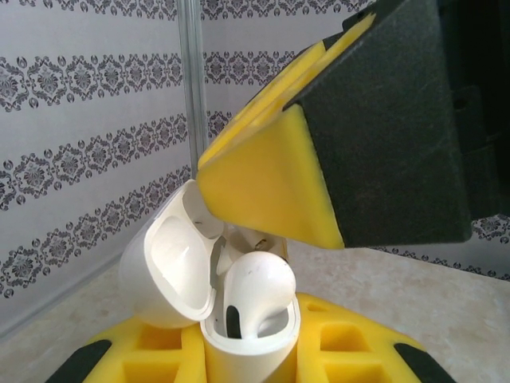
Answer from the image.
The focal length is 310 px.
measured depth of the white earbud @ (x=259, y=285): 6.3 centimetres
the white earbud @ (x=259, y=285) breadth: 1.5 centimetres
